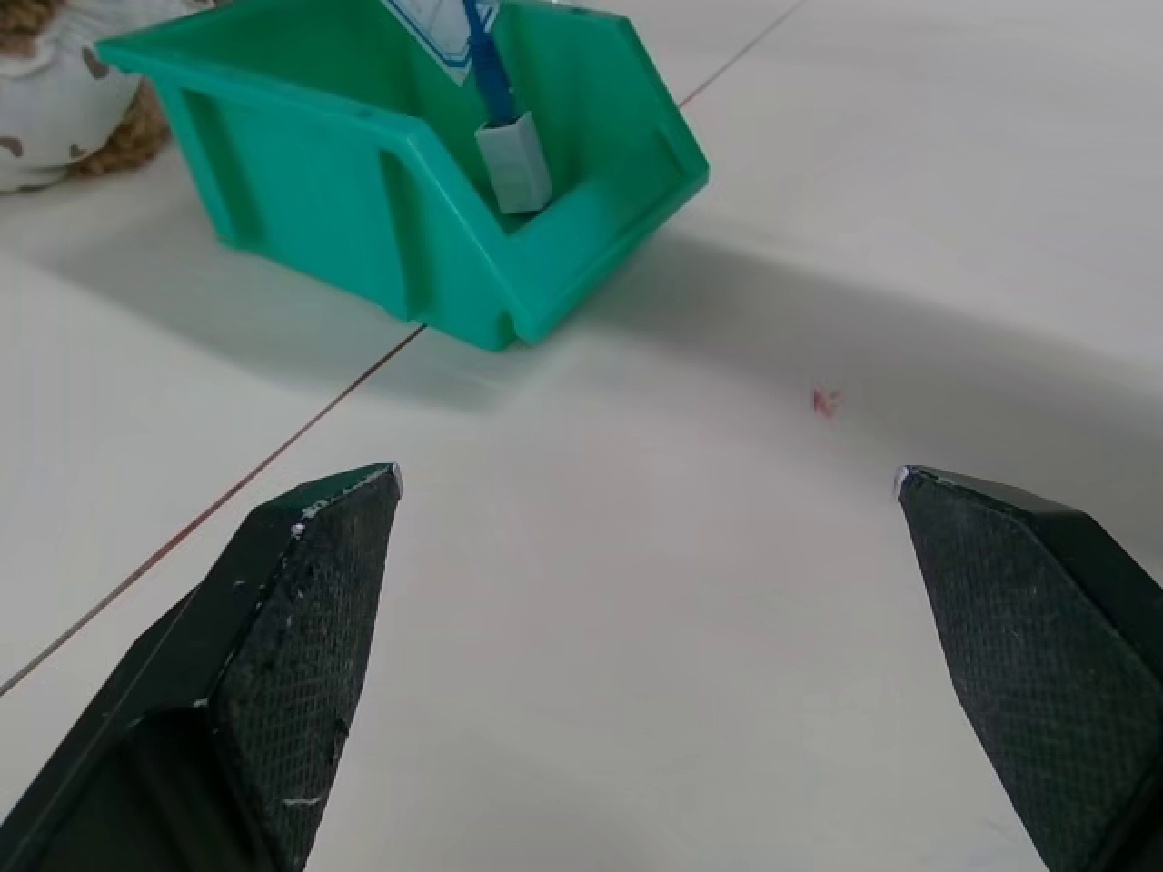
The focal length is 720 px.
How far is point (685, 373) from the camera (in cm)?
24.2
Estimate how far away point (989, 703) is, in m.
0.079
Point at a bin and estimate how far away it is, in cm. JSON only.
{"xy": [455, 217], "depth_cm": 19.9}
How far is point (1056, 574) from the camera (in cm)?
6.9
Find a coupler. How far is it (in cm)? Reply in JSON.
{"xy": [515, 160], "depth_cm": 28.3}
